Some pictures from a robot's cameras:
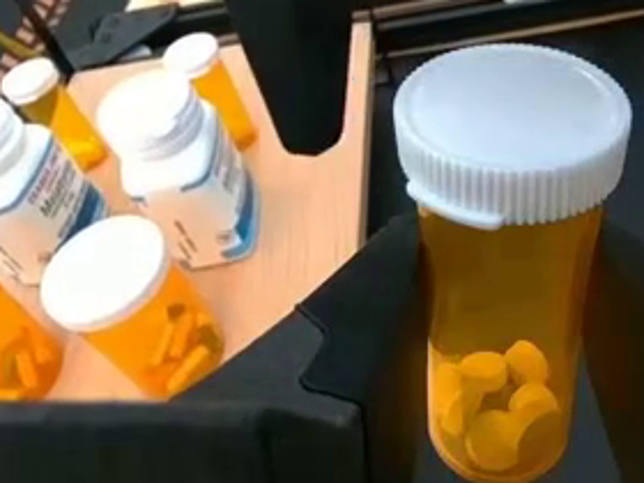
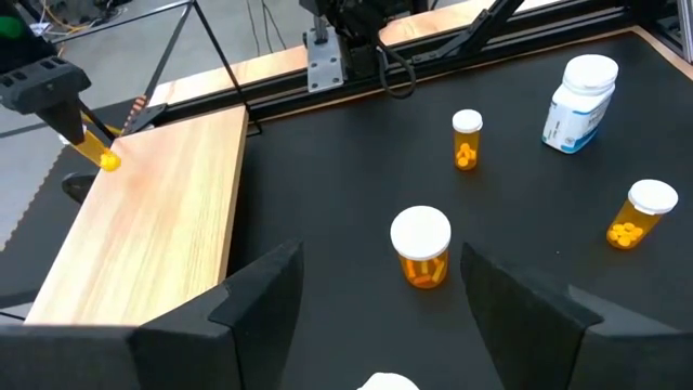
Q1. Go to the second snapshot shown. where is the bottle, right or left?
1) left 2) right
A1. 2

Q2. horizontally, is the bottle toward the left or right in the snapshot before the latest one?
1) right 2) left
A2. 2

